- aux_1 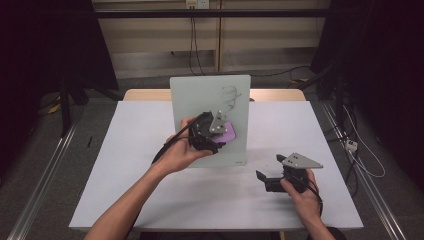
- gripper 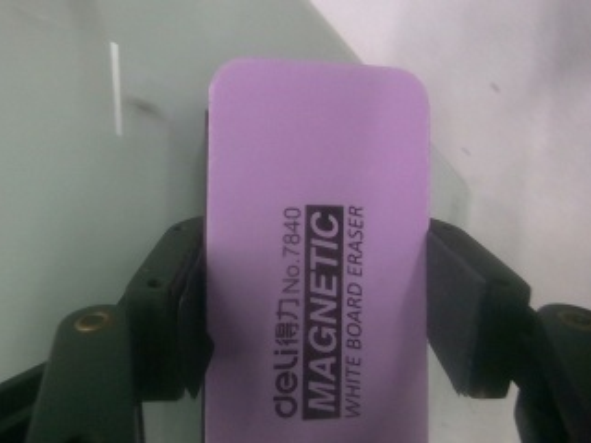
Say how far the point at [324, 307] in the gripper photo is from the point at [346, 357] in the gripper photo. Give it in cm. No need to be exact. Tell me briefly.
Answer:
I get 1cm.
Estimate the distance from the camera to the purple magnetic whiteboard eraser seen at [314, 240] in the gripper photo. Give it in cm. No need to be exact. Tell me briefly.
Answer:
Close to 8cm.
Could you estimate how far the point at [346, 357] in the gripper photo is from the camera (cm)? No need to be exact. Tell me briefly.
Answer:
Maybe 8cm.
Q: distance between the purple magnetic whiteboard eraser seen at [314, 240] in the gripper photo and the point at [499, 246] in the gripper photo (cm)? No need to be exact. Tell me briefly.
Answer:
It comes to 17cm.
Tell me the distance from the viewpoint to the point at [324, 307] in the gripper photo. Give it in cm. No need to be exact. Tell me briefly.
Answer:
About 8cm from the camera.
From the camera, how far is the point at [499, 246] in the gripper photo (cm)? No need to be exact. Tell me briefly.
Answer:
22cm or so.
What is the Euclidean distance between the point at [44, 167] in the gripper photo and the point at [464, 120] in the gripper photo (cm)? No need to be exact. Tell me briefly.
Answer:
Best guess: 23cm.
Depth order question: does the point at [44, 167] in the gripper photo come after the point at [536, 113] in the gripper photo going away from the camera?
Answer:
No
